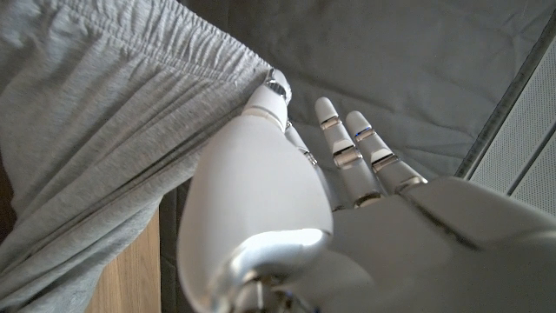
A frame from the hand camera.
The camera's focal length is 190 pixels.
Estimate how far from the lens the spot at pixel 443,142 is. 0.480 meters.
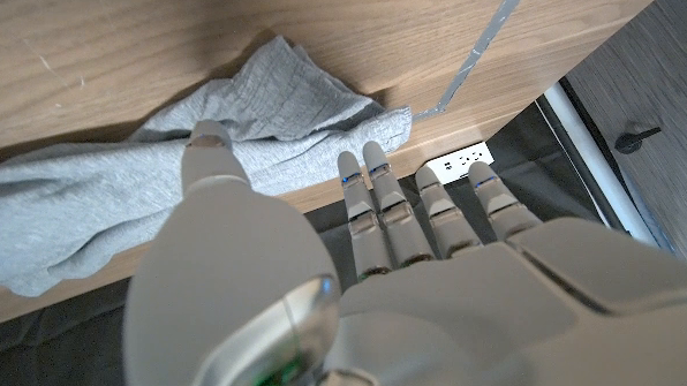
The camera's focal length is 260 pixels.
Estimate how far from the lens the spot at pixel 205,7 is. 0.131 meters.
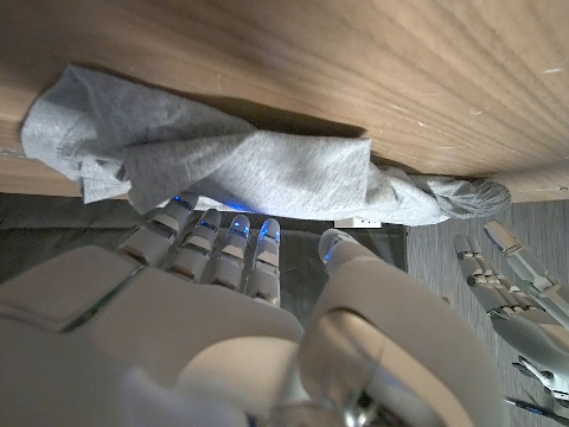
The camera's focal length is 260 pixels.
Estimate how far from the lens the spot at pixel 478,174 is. 0.318 meters.
